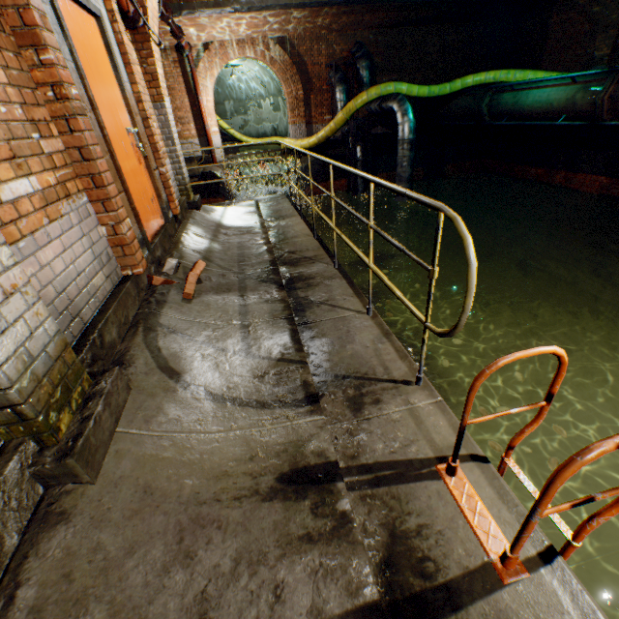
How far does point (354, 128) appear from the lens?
37.3 ft

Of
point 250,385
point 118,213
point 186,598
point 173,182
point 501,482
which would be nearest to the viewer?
point 186,598

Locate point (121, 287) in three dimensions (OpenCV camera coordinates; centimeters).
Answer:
(-159, -18, 262)

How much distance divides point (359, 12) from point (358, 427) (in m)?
14.9

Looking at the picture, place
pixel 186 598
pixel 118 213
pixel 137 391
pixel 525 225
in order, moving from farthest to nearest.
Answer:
pixel 525 225 > pixel 118 213 > pixel 137 391 > pixel 186 598

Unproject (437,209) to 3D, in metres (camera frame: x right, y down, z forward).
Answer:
(0.67, -0.53, 1.63)

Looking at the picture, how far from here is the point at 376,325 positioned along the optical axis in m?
3.00

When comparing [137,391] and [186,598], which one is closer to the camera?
[186,598]

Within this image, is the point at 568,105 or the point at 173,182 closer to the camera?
the point at 173,182

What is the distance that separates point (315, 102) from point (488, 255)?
10.5 m

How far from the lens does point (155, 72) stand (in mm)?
4832

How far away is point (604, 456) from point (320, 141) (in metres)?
13.1

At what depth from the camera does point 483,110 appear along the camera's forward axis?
1102 centimetres

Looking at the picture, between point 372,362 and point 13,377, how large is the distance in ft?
7.14

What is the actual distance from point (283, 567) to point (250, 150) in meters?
24.2

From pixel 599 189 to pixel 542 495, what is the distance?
41.8 feet

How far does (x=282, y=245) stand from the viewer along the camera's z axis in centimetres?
512

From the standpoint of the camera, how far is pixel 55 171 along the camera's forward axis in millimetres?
2107

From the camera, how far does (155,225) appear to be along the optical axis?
382cm

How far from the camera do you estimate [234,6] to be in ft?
26.2

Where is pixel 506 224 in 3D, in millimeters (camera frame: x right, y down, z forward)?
(8615, -3704, 13547)

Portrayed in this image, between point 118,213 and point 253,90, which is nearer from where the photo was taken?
point 118,213

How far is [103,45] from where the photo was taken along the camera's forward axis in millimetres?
3238
